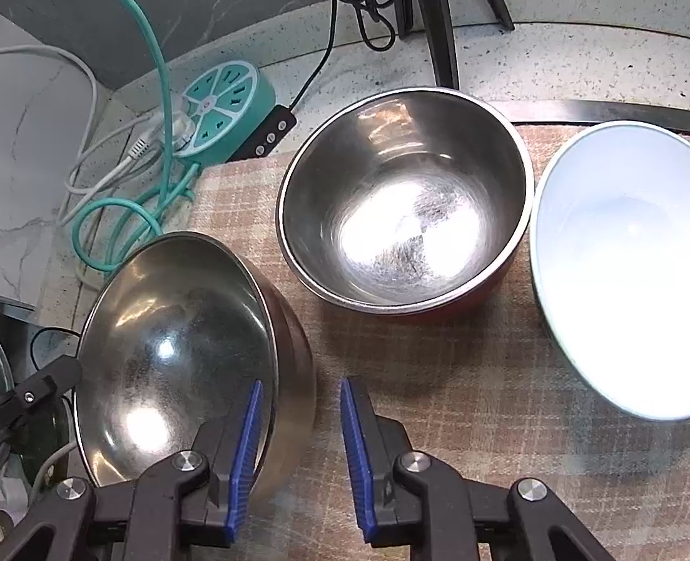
Seen from the camera, the red-sided bowl located at (405, 204) lies at a depth of 192 millimetres.
The distance from the checked mat located at (518, 417) to the red-sided bowl located at (405, 204) is 116 millimetres.
From the lens, the checked mat located at (518, 417) is about 157 millimetres away.
From the point at (81, 106) to the point at (74, 280) it is 217 millimetres.
For the point at (96, 465) versus the point at (606, 96), closer to the camera is the point at (96, 465).
Looking through the camera, the point at (74, 280) is about 361 millimetres away.
From the lens, the point at (398, 244) is about 191 millimetres away.
